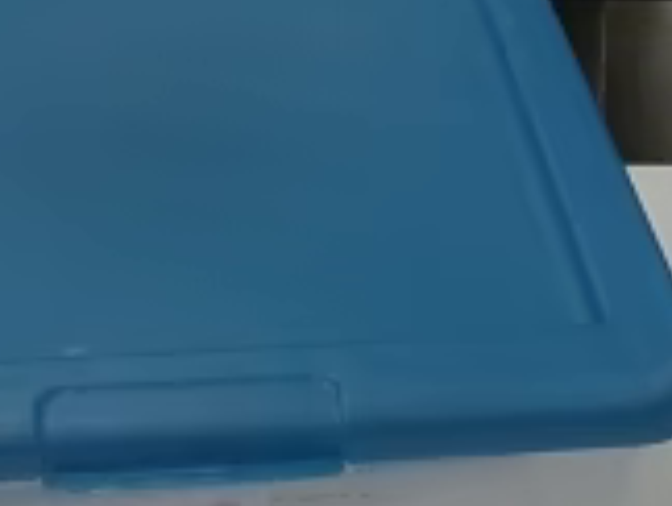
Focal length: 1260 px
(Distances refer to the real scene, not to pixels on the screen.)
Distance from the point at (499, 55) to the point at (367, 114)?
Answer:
About 6.0 cm.
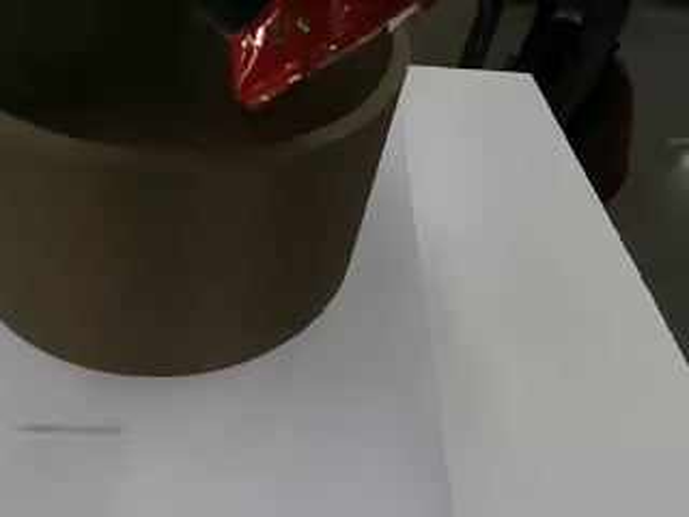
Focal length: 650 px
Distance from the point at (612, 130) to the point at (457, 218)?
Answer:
About 107.3 cm.
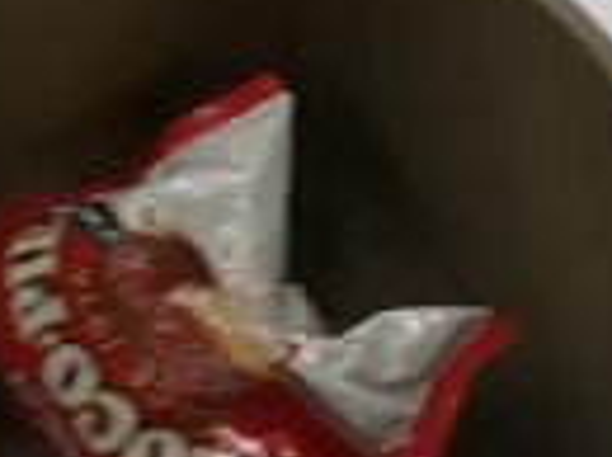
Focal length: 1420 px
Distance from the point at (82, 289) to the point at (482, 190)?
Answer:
About 9.8 cm.
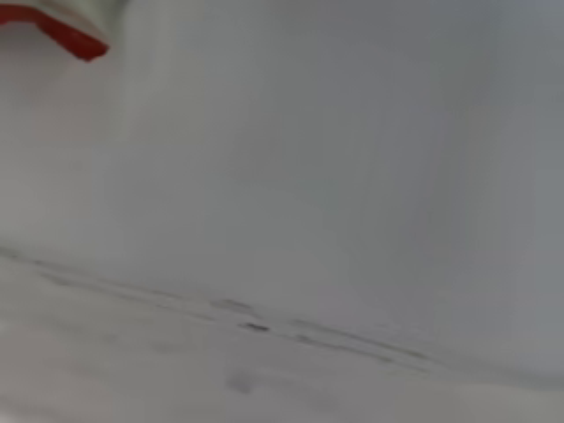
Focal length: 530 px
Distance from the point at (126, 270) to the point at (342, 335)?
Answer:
About 11.3 cm.
